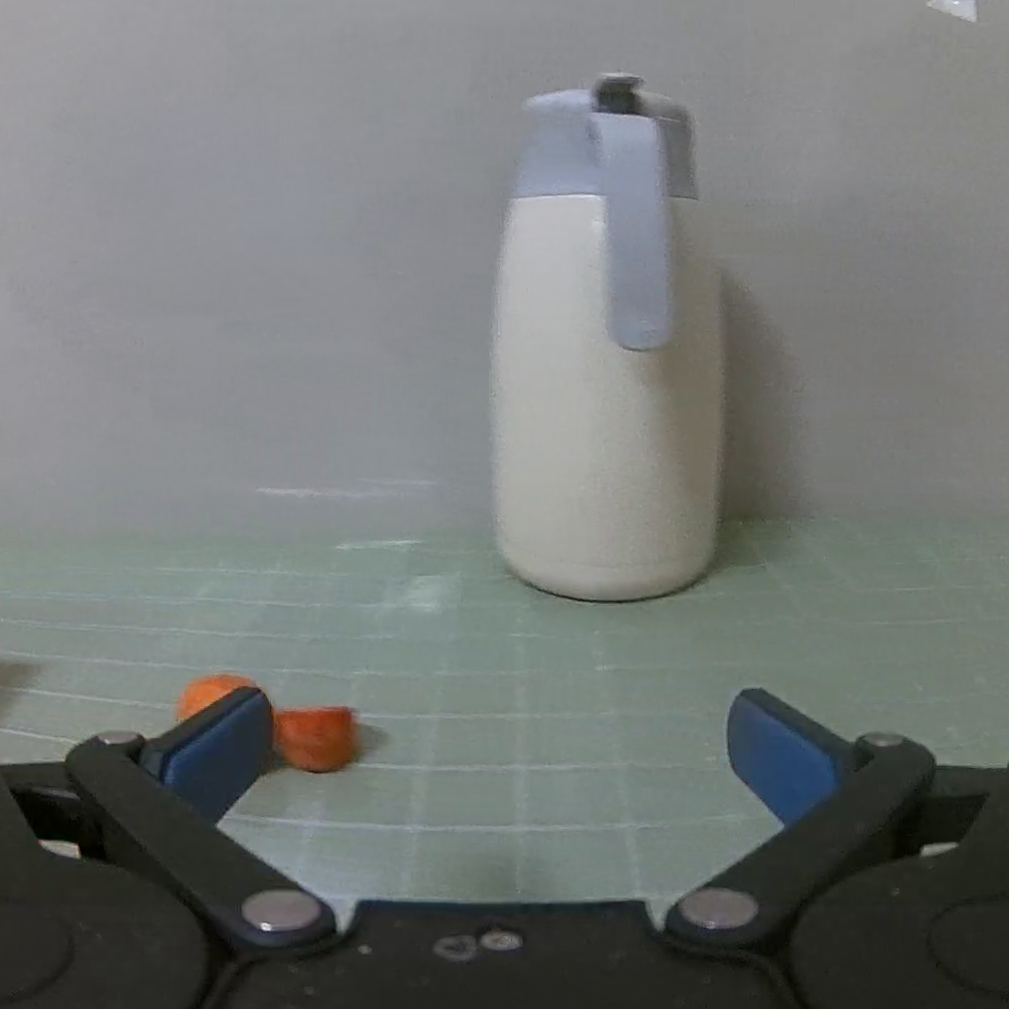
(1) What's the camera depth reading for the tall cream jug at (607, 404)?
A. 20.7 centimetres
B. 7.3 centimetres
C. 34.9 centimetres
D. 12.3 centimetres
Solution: C.
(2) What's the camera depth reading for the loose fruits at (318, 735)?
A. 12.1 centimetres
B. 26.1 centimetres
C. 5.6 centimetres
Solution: B.
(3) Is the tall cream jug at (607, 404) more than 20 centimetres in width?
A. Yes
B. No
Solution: B.
